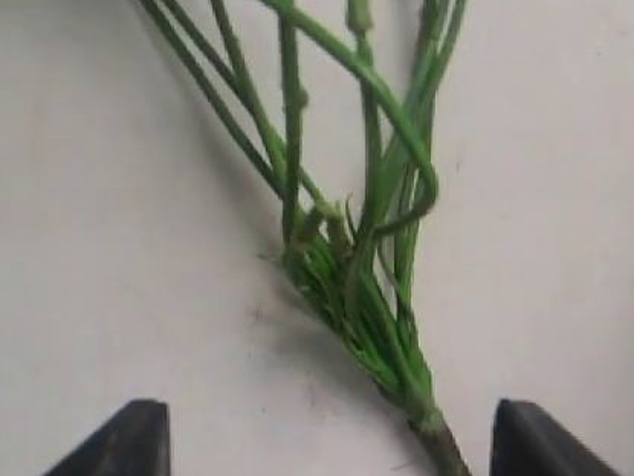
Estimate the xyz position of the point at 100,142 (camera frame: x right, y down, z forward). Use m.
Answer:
(-0.059, -0.026, 0.209)

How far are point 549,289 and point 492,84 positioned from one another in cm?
6.5

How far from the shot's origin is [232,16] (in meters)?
0.214

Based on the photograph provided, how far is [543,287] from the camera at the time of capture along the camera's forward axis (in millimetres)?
231

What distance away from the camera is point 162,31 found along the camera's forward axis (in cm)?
21.0

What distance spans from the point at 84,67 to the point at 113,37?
1.1cm

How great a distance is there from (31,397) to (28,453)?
1.5cm

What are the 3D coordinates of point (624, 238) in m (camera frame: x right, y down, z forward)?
(0.096, 0.000, 0.235)

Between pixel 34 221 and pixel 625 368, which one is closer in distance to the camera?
pixel 34 221

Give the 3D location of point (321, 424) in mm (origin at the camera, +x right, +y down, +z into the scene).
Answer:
(1, 55, 220)

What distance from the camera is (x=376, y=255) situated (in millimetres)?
217

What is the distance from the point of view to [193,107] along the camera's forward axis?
213mm

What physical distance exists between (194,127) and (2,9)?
0.189 ft

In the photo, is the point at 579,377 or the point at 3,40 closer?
the point at 3,40

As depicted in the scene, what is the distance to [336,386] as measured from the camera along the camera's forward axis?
221 millimetres

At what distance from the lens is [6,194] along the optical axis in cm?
20.6

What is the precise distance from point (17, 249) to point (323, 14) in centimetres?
10.7

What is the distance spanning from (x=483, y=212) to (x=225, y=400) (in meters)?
0.095

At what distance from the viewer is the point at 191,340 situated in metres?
0.214

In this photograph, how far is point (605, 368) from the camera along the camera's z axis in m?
0.235
